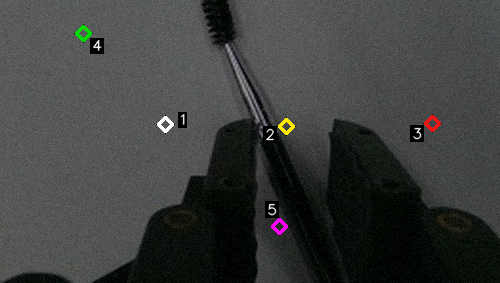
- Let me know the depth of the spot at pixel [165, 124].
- I'd say 12.0 centimeters.
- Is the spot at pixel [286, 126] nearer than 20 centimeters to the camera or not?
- Yes.
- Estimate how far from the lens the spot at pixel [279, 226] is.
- It's roughly 11.1 centimeters from the lens.
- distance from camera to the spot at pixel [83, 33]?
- About 12.6 centimeters.
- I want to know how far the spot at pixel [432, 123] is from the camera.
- Approximately 11.4 centimeters.
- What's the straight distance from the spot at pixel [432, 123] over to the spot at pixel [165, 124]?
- It's about 7.5 centimeters.
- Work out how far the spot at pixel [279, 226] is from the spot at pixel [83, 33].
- My estimate is 8.3 centimeters.
